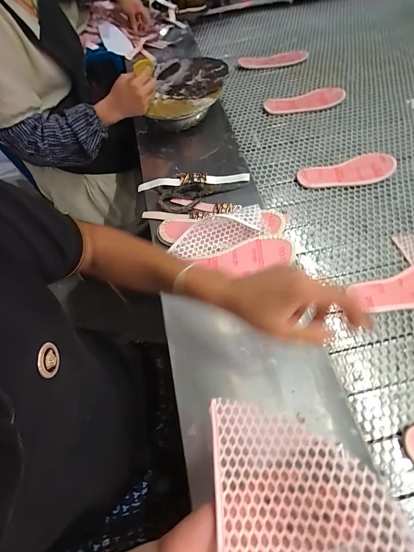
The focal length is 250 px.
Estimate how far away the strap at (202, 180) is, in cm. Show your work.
Opposite edges: (138, 185), (250, 175)
Actual span ~ 25.6 cm
Span in the image = sqrt((250 - 138)**2 + (185 - 175)**2) = 112 px
Distance = focal length * actual span / span in the image = 250 * 25.6 / 112 = 57.1 cm
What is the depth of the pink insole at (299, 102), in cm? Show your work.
Opposite edges: (264, 111), (345, 93)
Actual span ~ 23.6 cm
Span in the image = sqrt((345 - 264)**2 + (111 - 93)**2) = 83 px
Distance = focal length * actual span / span in the image = 250 * 23.6 / 83 = 71.1 cm
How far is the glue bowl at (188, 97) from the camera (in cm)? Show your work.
Opposite edges: (155, 72), (228, 72)
Actual span ~ 19.2 cm
Span in the image = 228 - 155 = 73 px
Distance = focal length * actual span / span in the image = 250 * 19.2 / 73 = 65.8 cm
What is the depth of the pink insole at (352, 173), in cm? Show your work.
Opposite edges: (298, 183), (397, 162)
Actual span ~ 23.7 cm
Span in the image = sqrt((397 - 298)**2 + (183 - 162)**2) = 101 px
Distance = focal length * actual span / span in the image = 250 * 23.7 / 101 = 58.7 cm
